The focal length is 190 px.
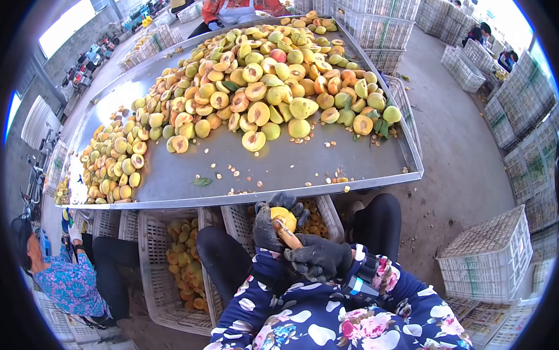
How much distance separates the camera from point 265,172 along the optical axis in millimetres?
517

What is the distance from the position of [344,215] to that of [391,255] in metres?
0.45

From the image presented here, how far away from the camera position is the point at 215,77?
551mm

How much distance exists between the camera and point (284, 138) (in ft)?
1.81

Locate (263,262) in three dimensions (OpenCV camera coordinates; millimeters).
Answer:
(-30, 160, 315)

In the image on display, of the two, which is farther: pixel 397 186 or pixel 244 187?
pixel 397 186

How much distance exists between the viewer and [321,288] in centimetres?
36.4

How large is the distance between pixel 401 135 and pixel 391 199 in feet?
0.75

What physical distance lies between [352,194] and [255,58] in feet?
2.38

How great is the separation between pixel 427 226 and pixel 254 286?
3.101 feet

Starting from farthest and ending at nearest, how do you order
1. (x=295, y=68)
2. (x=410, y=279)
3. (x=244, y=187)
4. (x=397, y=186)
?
(x=397, y=186) > (x=295, y=68) > (x=244, y=187) > (x=410, y=279)

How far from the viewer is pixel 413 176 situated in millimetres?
407

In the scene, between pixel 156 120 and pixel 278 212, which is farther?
pixel 156 120

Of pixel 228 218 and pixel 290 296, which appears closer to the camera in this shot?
pixel 290 296

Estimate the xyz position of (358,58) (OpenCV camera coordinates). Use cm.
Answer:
(34.9, -52.4, 66.2)

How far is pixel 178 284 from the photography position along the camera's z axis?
716 mm

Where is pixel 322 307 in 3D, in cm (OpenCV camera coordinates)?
(7.6, 24.1, 26.9)

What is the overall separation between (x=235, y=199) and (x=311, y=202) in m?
0.42

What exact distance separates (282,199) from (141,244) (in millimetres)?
688

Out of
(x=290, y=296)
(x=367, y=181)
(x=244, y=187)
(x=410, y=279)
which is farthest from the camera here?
(x=244, y=187)

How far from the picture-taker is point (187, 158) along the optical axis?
570 mm

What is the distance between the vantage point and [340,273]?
0.964 feet

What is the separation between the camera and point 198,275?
64.2cm
